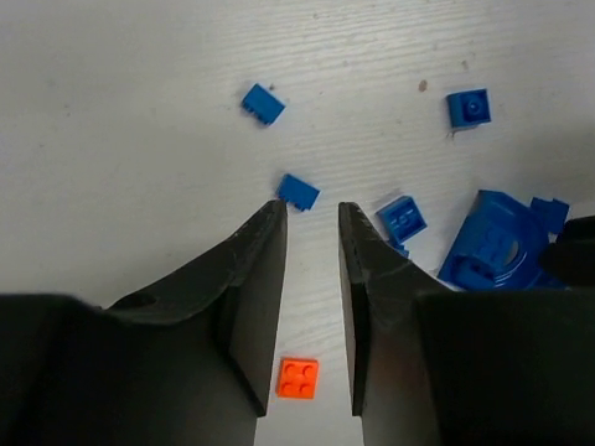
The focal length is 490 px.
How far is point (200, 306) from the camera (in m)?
0.069
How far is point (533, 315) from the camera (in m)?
0.033
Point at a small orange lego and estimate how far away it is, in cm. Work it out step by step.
Pixel: (298, 380)
Edge pixels: (295, 398), (299, 360)
Size in pixels = sqrt((299 - 295)^2 + (398 - 360)^2) = 38 px
True size: about 1.6 cm
Distance = focal length * true size / size in pixels = 490 * 1.6 / 38 = 20.6 cm
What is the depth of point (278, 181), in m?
0.209
